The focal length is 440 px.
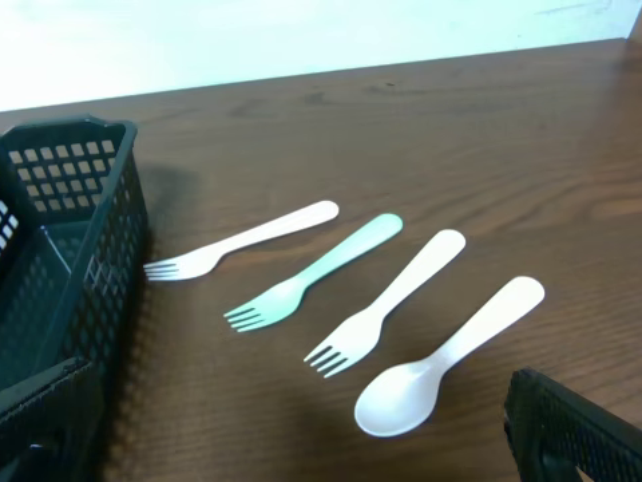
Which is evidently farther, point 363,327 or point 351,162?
point 351,162

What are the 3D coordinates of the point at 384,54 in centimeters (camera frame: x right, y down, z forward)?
(8.6, -25.4, 59.2)

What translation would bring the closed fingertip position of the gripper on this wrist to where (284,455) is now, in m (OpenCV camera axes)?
(-0.014, 0.076, 0.127)

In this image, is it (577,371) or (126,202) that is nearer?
(577,371)

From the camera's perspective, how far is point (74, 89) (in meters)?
0.542

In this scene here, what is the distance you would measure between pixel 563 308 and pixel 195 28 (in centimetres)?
49.6

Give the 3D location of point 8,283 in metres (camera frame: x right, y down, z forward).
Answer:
(-0.237, 0.032, 0.316)

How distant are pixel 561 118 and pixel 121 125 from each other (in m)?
0.433

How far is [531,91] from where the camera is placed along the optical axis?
0.518 meters

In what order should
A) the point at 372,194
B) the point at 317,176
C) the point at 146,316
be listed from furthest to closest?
the point at 317,176
the point at 372,194
the point at 146,316

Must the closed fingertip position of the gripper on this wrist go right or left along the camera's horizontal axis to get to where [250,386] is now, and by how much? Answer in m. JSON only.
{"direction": "left", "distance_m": 0.036}

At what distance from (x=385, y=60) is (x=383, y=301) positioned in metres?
0.422

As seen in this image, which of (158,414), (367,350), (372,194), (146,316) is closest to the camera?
(158,414)

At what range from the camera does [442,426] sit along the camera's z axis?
23.1 cm

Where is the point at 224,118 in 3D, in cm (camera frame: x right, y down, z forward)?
(-11.4, -14.3, 50.1)

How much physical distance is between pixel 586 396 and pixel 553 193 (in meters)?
0.189

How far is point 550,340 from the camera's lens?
0.269 m

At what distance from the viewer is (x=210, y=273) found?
1.044 ft

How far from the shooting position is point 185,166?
0.428m

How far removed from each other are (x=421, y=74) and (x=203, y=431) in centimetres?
50.4

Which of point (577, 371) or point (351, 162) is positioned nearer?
point (577, 371)

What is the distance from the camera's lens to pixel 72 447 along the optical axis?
84mm

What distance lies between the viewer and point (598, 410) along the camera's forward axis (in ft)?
0.250

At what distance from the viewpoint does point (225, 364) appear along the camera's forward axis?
26.3 cm

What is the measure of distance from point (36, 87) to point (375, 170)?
0.450 metres

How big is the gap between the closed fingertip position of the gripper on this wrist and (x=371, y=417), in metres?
0.156

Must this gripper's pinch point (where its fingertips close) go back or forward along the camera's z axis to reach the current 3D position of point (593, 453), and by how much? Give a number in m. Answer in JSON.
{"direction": "back", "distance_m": 0.024}
